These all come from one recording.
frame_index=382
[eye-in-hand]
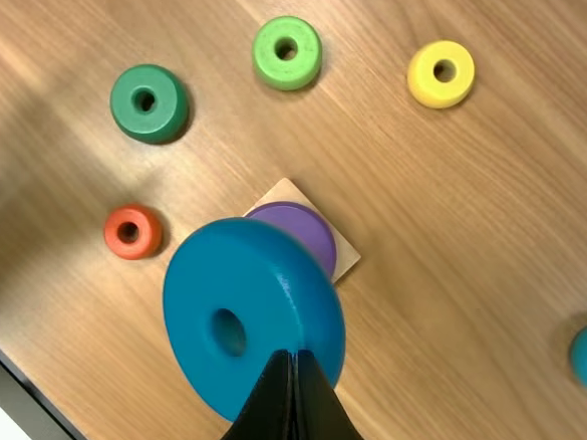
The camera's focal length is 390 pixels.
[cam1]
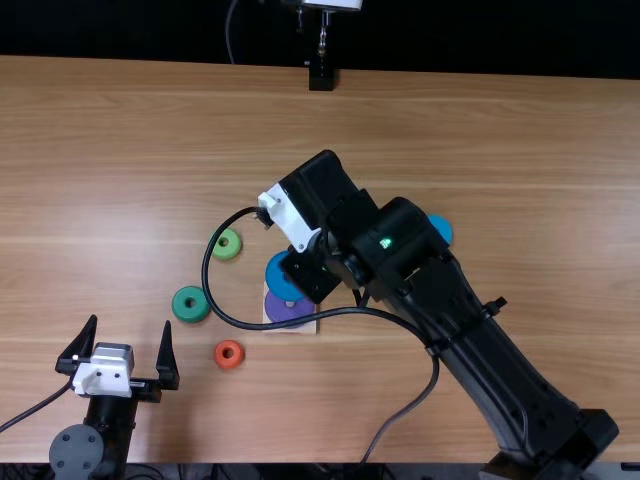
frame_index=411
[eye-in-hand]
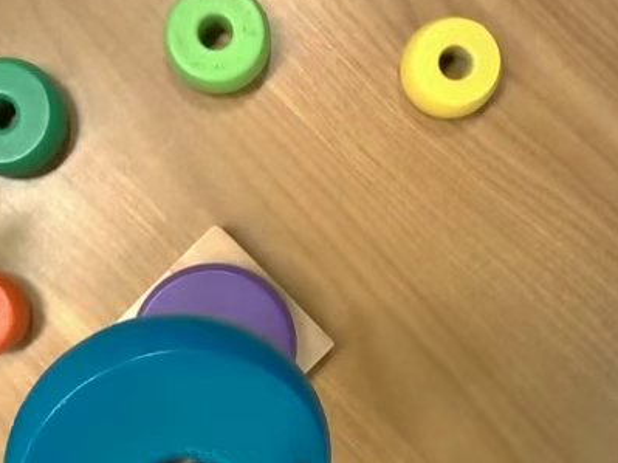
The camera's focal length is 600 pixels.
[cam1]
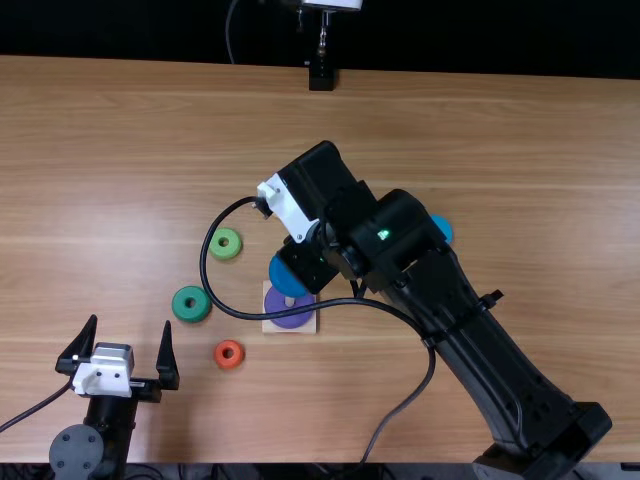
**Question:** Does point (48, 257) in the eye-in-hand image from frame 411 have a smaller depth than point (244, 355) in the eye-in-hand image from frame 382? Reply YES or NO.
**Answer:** NO

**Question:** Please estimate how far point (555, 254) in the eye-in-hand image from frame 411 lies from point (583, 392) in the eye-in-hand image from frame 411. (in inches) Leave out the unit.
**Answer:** 2.9

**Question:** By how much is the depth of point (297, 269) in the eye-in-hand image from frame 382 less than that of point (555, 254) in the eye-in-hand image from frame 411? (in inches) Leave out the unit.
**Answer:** 8.7

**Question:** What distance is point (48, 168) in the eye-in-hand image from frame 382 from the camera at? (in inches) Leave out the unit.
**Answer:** 12.4

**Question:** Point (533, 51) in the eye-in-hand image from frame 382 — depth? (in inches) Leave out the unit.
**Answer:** 12.0

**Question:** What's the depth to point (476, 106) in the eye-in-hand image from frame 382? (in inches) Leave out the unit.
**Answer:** 12.1

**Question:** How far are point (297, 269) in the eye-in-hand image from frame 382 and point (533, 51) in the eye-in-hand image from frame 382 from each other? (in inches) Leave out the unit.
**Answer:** 12.1

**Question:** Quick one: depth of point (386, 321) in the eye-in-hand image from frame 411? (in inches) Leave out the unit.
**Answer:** 12.5

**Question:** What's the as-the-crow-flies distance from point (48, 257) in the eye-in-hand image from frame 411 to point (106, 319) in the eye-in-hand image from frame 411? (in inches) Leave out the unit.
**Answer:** 1.7

